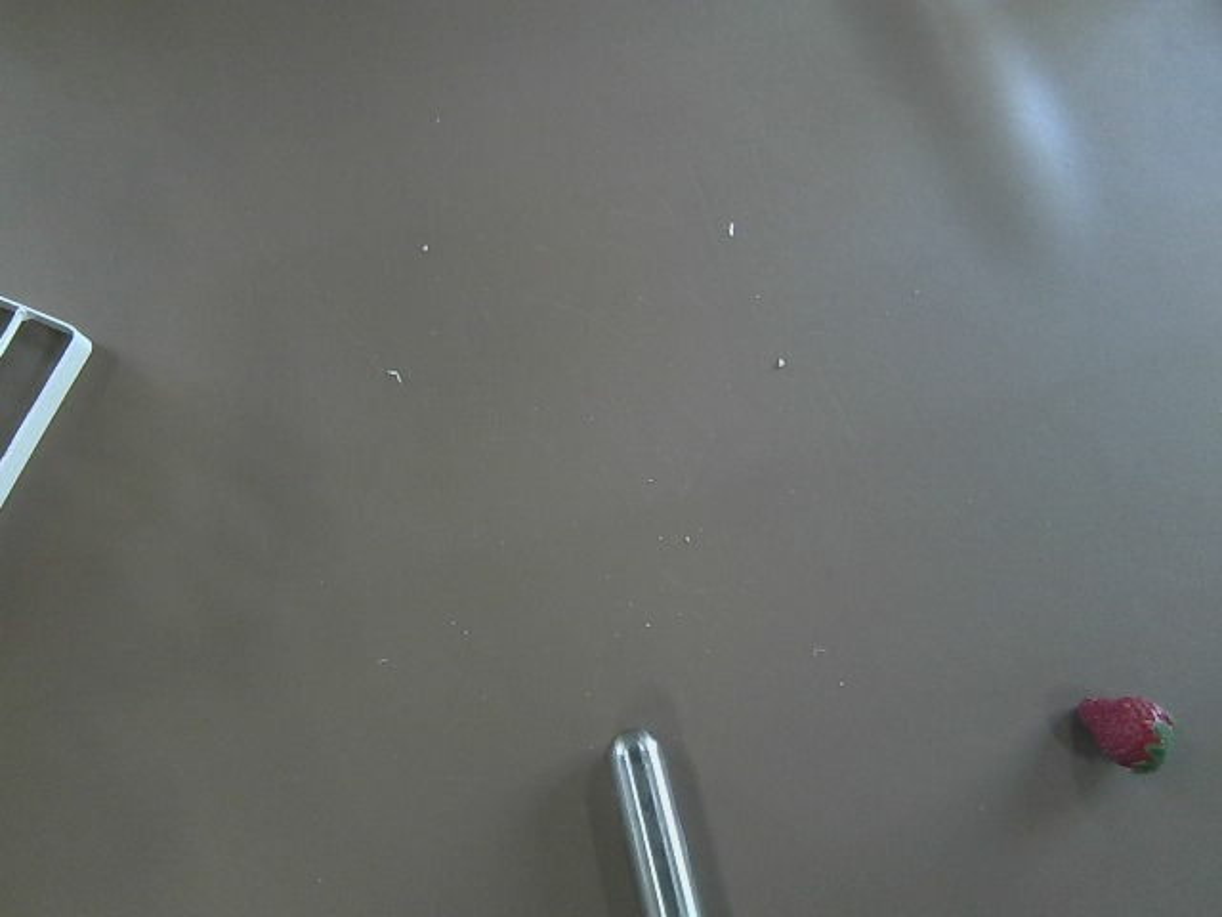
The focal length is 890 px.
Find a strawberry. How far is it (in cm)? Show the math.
Position in the image: (1131, 726)
Edges: (1125, 698), (1125, 767)
Apparent span = 767 − 698 = 69 px
Actual span ≈ 2.8 cm
Distance from the camera = focal length × actual span ÷ apparent span = 890 × 2.8 ÷ 69 = 36.1 cm
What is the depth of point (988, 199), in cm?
45.5
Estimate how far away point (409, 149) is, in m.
0.420
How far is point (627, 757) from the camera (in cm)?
35.3
